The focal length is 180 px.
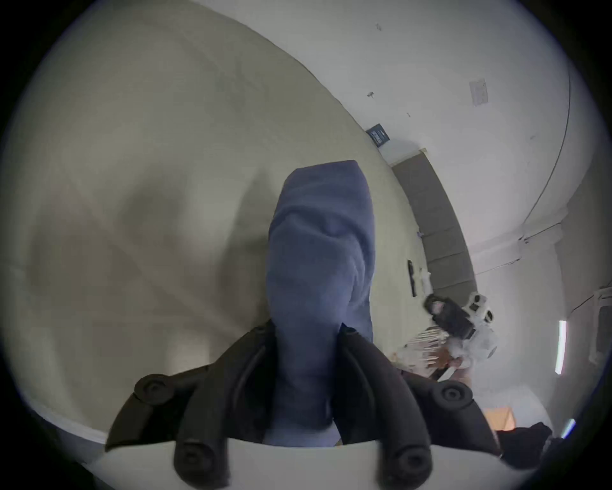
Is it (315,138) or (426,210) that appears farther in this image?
(426,210)

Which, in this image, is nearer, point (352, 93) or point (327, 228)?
point (327, 228)

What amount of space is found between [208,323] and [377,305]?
1.045ft

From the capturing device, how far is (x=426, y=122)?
89.4cm

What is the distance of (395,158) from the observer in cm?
124.6

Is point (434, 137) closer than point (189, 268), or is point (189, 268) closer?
point (189, 268)

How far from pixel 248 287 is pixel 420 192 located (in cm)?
125.9

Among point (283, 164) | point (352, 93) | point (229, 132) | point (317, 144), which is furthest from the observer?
point (352, 93)

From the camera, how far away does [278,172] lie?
0.714 ft

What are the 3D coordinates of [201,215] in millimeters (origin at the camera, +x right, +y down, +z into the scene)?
(-86, -25, 132)

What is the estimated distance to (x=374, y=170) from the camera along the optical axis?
67.1cm

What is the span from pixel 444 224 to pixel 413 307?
0.635 metres

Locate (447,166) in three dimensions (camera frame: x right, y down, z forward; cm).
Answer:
(131.6, -74.2, 125.0)

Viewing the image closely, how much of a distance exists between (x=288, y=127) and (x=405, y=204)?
0.916 meters

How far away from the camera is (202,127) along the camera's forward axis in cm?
14.6

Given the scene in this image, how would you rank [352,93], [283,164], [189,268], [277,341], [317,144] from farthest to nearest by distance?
[352,93] > [317,144] > [283,164] > [189,268] > [277,341]

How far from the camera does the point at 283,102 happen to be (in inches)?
11.49

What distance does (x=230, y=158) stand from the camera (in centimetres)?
16.6

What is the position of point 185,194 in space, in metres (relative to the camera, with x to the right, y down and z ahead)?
(-0.100, -0.043, 0.124)

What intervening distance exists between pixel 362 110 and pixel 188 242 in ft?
4.023

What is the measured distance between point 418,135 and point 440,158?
15.09 inches

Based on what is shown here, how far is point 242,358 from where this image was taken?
0.068 m

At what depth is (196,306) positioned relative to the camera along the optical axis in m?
0.110
